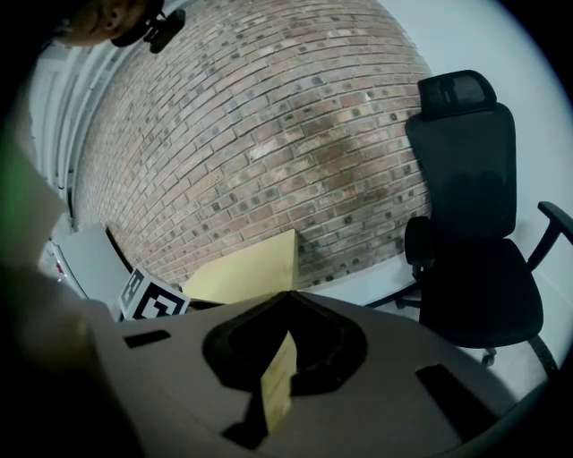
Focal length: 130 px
> Which is more close to camera, the yellow wooden table at <250, 269> or the surface at <203, 196>? Return JSON.
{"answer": "yellow wooden table at <250, 269>"}
> the depth at the surface at <353, 218>? (Unit: m) Return JSON.
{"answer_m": 0.575}
> What distance separates the surface at <258, 135> from the camera? (Unit: m) Return JSON.
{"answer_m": 0.470}
> What depth would a depth sensor at the camera report for the surface at <234, 113>? (Unit: m) Return JSON.
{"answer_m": 0.434}
> Estimate the true distance between the yellow wooden table at <250, 269> and the surface at <353, 218>. (Unit: m) Return JSON.
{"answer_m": 0.480}
> depth of the surface at <346, 182>
(Unit: m) Return JSON.
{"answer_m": 0.520}
> Estimate the camera's range to the surface at <338, 176>. (Unit: m) Return JSON.
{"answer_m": 0.514}
> Looking at this photo, what's the depth of the surface at <354, 136>? (Unit: m) Return JSON.
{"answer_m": 0.449}
